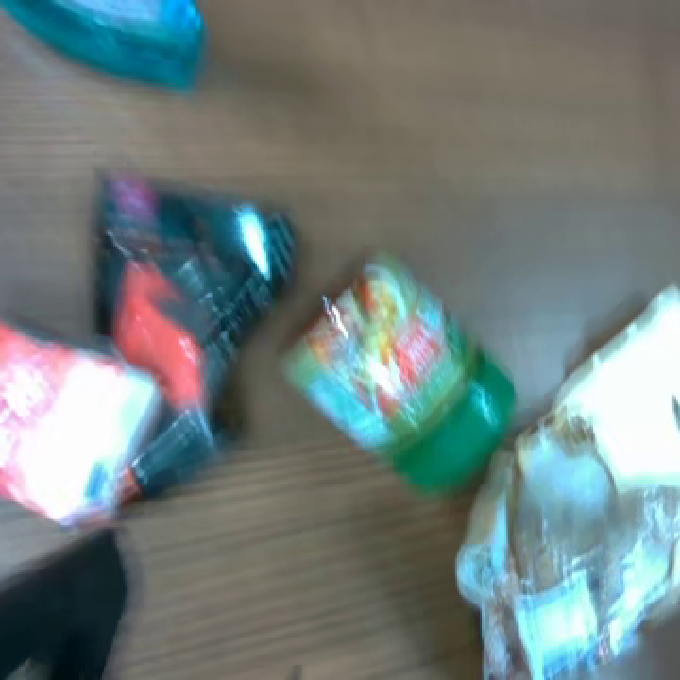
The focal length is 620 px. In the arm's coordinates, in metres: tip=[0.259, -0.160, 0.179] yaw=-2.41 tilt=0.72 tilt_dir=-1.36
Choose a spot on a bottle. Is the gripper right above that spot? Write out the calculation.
Bottle: pixel (388, 367)
Going straight down, the gripper lands at: (244, 476)
Gap right in the image: about 0.043 m
Gap up in the image: about 0.045 m
Image right, in the arm's axes = (cos(yaw), sin(yaw)) = (cos(-2.41), sin(-2.41)) = (-0.744, -0.668)
Image up, in the arm's axes = (-sin(yaw), cos(yaw)) = (0.668, -0.744)
Move = gap right * image right + gap up * image up = 0.043 * (-0.744, -0.668) + 0.045 * (0.668, -0.744) = (-0.002, -0.062) m
Goal = tip + move = (0.259, -0.160) + (-0.002, -0.062) = (0.257, -0.222) m
Distance to move = sqrt((-0.002)^2 + (-0.062)^2) = 0.062 m
Lined up (within 0.02 m)? 0.062 >= 0.02, so no
